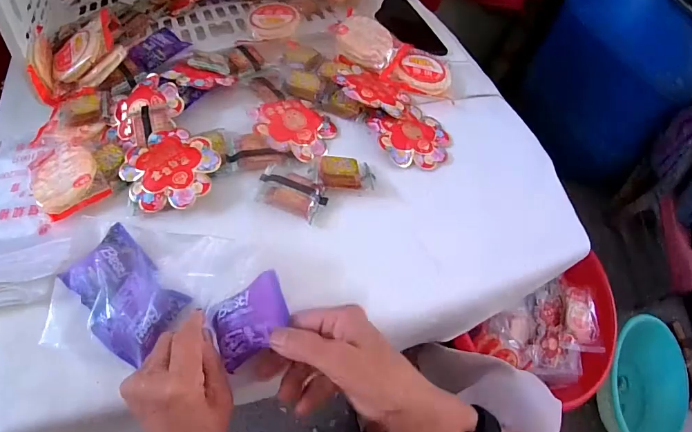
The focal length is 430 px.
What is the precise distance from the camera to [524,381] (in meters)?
0.384

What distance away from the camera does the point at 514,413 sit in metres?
0.358

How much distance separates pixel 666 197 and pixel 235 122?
1.114 meters

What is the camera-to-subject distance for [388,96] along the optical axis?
495 mm

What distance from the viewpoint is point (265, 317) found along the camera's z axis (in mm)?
313

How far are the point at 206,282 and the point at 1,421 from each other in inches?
9.78

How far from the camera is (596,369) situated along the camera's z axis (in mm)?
803

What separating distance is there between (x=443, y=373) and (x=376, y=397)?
271 mm

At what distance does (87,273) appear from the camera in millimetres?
322

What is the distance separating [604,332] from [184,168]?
0.944 metres

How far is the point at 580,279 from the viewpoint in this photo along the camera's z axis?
3.054ft

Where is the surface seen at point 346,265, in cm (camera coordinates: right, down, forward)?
(0.1, 4.7, 40.3)

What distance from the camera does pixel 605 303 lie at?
34.52 inches

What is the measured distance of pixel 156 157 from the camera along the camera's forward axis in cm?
38.9

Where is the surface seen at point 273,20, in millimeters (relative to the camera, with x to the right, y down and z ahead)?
(-89, -269, 531)

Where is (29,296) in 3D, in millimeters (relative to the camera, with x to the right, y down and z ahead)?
(-292, 68, 310)
